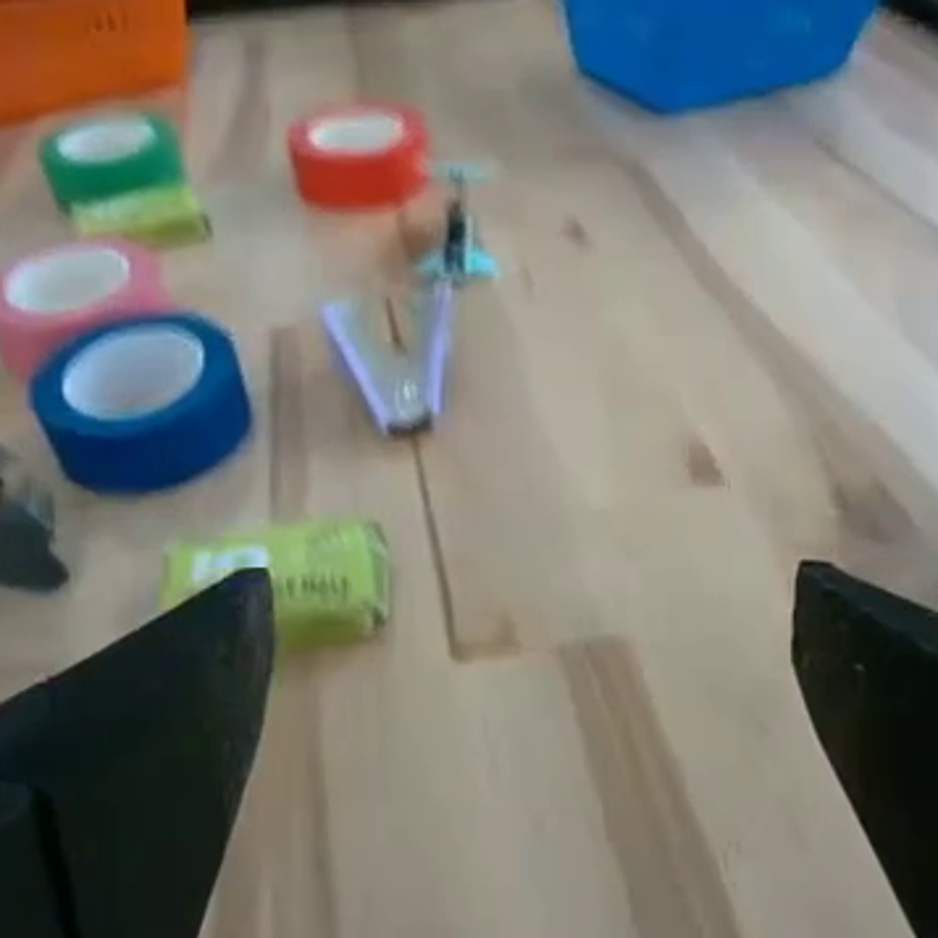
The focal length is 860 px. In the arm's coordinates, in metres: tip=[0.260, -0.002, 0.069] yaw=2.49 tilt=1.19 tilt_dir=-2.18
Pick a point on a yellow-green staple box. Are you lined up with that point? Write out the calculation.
Yellow-green staple box: at (321, 555)
Spot straight below the gripper: (560, 889)
Gap right in the picture ≈ -0.054 m
Gap up in the picture ≈ 0.076 m
Picture right, in the arm's axes = (cos(yaw), sin(yaw)) = (cos(2.49), sin(2.49)) = (-0.795, 0.606)
Picture up, in the arm's axes = (-sin(yaw), cos(yaw)) = (-0.606, -0.795)
Move = gap right × picture right + gap up × picture up = -0.054 × (-0.795, 0.606) + 0.076 × (-0.606, -0.795) = (-0.003, -0.093) m
Target = tip + move = (0.260, -0.002) + (-0.003, -0.093) = (0.257, -0.095) m
Distance to move = √((-0.003)² + (-0.093)²) = 0.093 m
Lined up (within 0.02 m)? 0.093 ≥ 0.02, so no
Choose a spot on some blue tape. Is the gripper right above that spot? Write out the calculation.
Blue tape: at (140, 403)
Spot straight below the gripper: (560, 889)
Gap right in the picture ≈ -0.114 m
Gap up in the picture ≈ 0.132 m
Picture right, in the arm's axes = (cos(yaw), sin(yaw)) = (cos(2.49), sin(2.49)) = (-0.795, 0.606)
Picture up, in the arm's axes = (-sin(yaw), cos(yaw)) = (-0.606, -0.795)
Move = gap right × picture right + gap up × picture up = -0.114 × (-0.795, 0.606) + 0.132 × (-0.606, -0.795) = (0.011, -0.174) m
Target = tip + move = (0.260, -0.002) + (0.011, -0.174) = (0.271, -0.176) m
Distance to move = √(0.011² + (-0.174)²) = 0.174 m
Lined up (within 0.02 m)? 0.174 ≥ 0.02, so no
